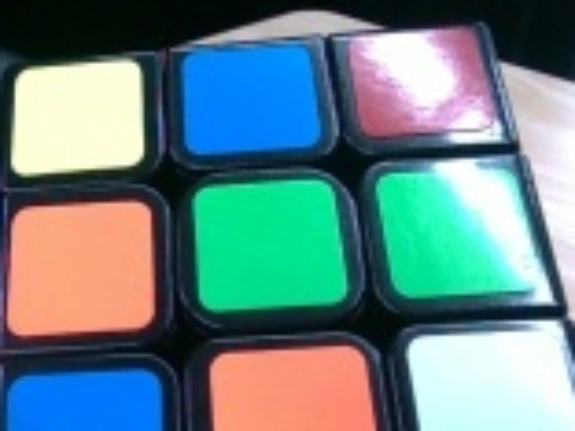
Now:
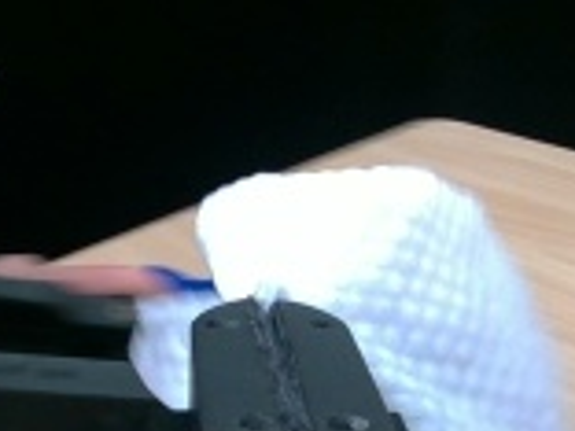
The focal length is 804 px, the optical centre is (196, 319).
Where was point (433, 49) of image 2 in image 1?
out of view
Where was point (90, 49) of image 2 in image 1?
out of view
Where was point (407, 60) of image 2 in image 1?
out of view
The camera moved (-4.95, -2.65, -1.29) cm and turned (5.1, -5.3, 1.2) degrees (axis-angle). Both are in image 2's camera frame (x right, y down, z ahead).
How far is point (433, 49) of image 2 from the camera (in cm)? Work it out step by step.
In image 1: out of view, so can't triangulate
Estimated depth ≈ 143.9 cm
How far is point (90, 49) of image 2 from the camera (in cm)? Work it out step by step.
In image 1: out of view, so can't triangulate
Estimated depth ≈ 105.7 cm
